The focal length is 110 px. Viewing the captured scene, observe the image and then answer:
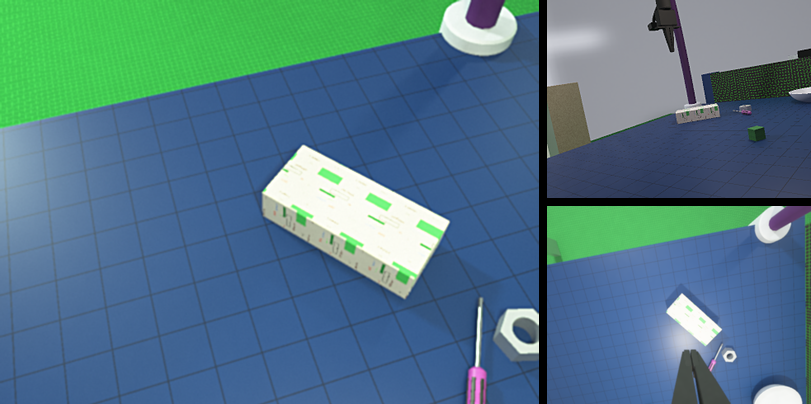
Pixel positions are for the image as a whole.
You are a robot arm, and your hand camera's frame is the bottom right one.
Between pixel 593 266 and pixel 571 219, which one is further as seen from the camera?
pixel 571 219

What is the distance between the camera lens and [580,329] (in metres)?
0.379

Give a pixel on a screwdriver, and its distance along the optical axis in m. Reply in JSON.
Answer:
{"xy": [713, 360], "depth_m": 0.388}

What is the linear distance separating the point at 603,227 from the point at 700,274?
127.5 centimetres

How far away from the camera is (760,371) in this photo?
40.8 cm

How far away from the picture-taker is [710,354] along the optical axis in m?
0.396

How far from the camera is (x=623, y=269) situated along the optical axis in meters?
0.350

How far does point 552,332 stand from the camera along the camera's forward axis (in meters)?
0.380

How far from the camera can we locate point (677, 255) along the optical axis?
1.131 feet

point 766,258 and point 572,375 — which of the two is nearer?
point 766,258

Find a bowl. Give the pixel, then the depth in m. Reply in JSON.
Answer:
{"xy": [777, 395], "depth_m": 0.420}

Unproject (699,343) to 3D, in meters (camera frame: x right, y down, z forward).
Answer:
(0.070, 0.132, 0.390)

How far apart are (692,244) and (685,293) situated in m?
0.147

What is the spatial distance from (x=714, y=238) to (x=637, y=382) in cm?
55.0

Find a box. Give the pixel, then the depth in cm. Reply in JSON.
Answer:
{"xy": [693, 319], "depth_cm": 33.4}

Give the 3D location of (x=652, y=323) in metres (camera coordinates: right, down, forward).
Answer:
(-0.089, 0.063, 0.378)

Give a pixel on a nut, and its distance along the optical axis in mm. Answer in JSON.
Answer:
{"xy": [730, 356], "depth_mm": 390}

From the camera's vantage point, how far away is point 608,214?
1.081 m

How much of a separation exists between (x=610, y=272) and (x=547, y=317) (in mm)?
264

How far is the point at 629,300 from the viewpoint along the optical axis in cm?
36.5

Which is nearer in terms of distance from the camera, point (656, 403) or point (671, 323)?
point (671, 323)
